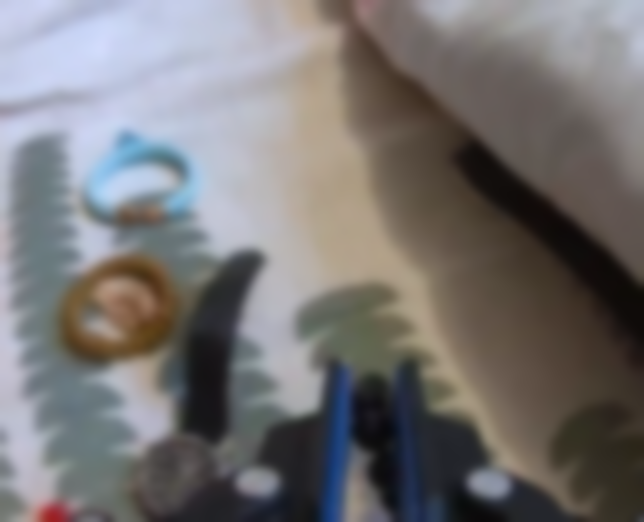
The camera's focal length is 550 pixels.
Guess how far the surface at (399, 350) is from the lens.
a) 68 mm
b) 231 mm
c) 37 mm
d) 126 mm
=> b)
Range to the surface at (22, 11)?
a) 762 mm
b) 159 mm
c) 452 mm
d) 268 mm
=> c)
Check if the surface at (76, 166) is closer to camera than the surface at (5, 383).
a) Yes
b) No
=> b)
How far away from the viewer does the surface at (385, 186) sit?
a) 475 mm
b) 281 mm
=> b)
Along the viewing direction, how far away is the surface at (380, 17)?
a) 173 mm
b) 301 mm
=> b)
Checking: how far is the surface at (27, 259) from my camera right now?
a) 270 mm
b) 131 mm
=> a)
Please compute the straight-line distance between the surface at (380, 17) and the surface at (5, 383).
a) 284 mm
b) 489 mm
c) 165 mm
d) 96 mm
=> a)
